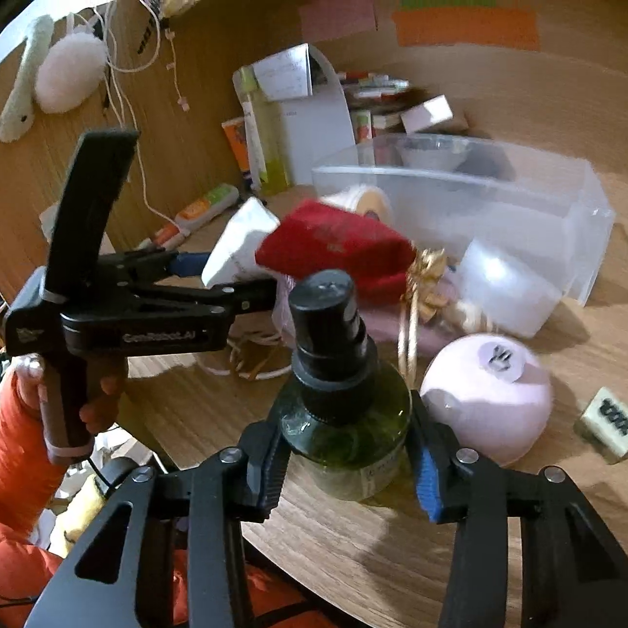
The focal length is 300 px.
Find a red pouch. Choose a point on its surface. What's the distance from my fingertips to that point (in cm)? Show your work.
Where the fingertips would meet: pixel (348, 407), depth ~ 12.9 cm
Red pouch: pixel (319, 236), depth ~ 13.9 cm
Ahead = object depth - fingertip depth = 13.9 - 12.9 = 1.0 cm
Right of the fingertips ~ -1.3 cm
Down from the fingertips ~ -7.8 cm
Straight-line distance = sqrt(ahead**2 + right**2 + down**2) = sqrt(1.0**2 + (-1.3)**2 + (-7.8)**2) = 8.0 cm
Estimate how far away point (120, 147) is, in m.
0.084
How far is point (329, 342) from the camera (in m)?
0.067
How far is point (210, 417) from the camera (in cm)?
16.4
